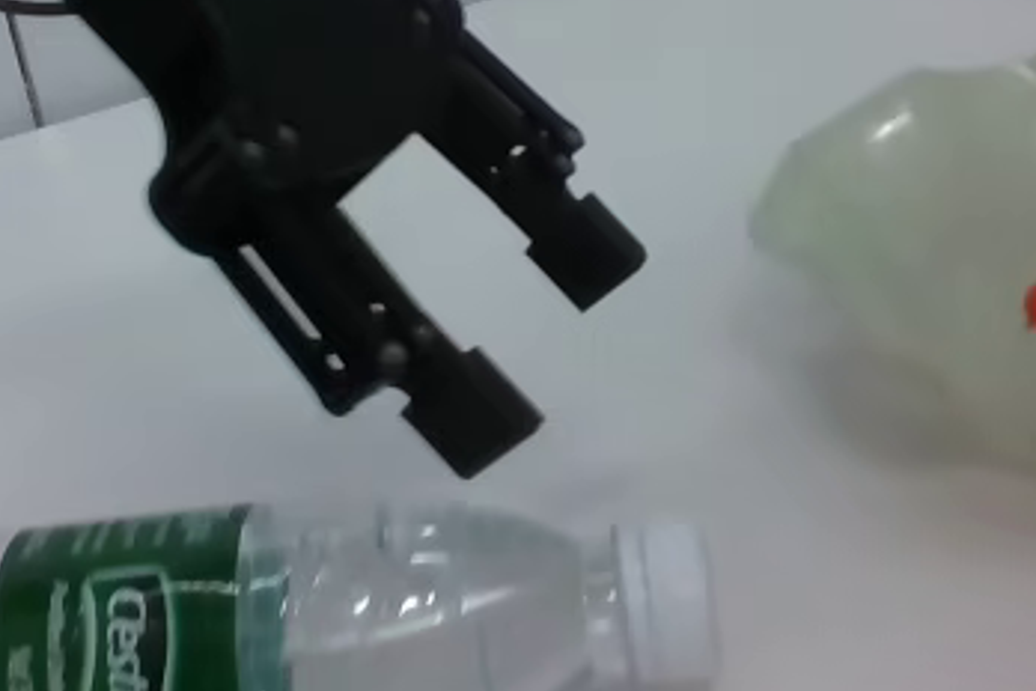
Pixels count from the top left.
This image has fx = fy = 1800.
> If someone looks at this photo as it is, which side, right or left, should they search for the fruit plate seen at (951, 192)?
Right.
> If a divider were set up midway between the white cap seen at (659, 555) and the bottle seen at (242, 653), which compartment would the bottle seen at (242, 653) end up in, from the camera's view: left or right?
Left.
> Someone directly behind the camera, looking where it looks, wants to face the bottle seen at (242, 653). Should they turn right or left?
Left.
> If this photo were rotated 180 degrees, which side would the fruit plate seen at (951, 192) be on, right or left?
Left.
